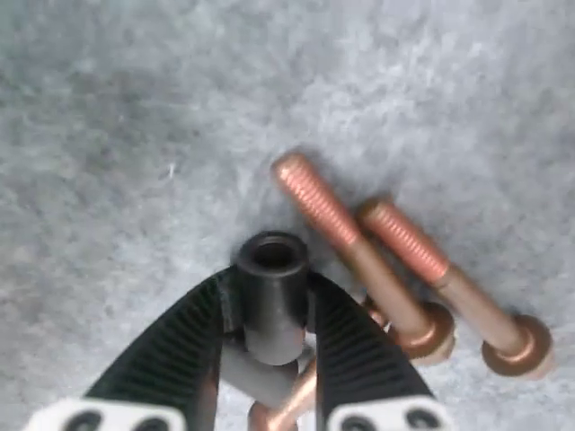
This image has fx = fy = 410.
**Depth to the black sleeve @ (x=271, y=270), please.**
0.102 m.

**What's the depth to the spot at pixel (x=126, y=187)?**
0.101 m.

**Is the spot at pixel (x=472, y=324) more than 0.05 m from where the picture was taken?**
Yes.

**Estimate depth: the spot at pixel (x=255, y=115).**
0.089 m.

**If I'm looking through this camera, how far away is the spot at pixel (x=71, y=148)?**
0.095 m.

